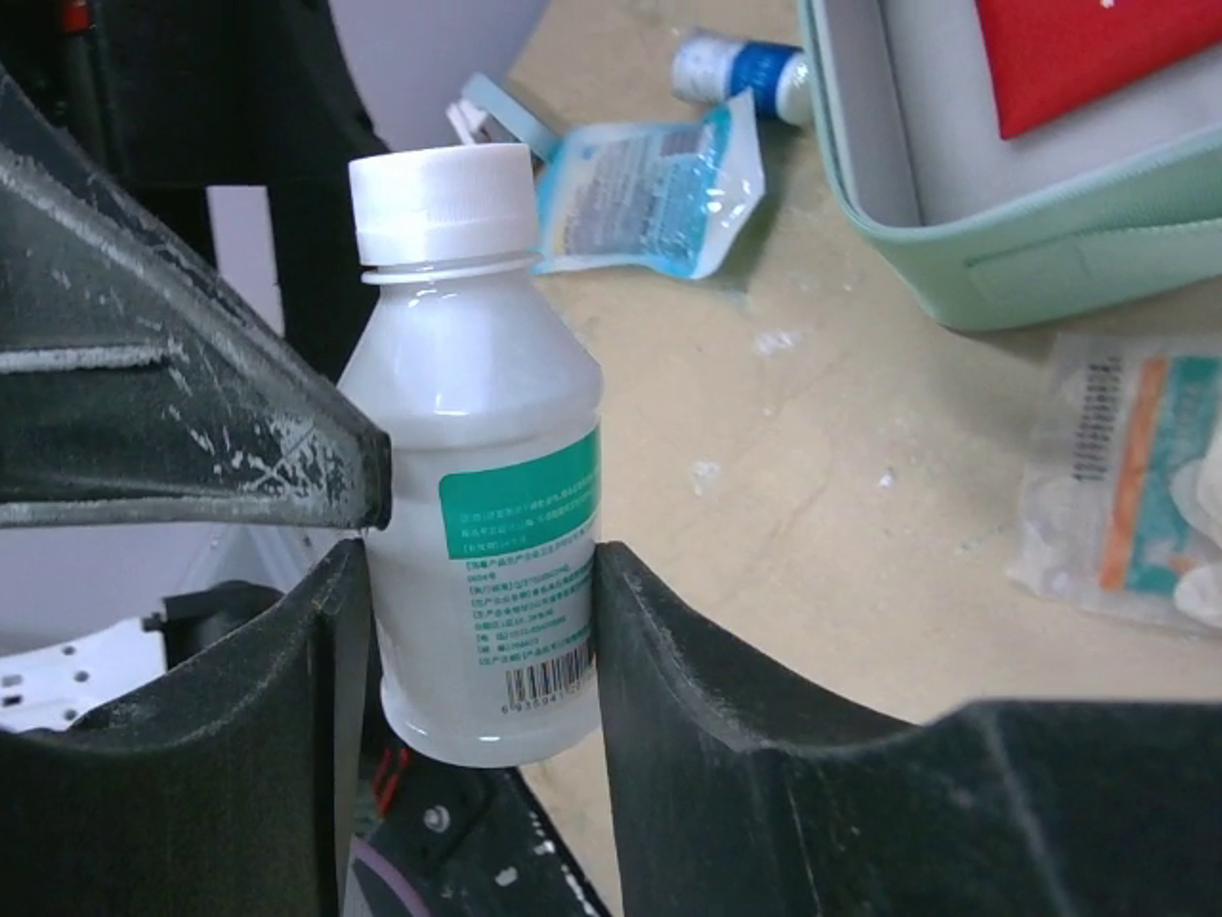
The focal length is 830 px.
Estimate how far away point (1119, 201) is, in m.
0.232
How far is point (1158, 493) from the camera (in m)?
0.268
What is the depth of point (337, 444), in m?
0.106
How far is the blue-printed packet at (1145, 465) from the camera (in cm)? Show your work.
Real size ≈ 9.5 cm
Opposite edges: (1111, 612), (1176, 339)
Size in the image = √((1176 - 1111)² + (612 - 339)²) = 281 px
Distance = focal length × real size / size in the image = 830 × 9.5 / 281 = 28.1 cm
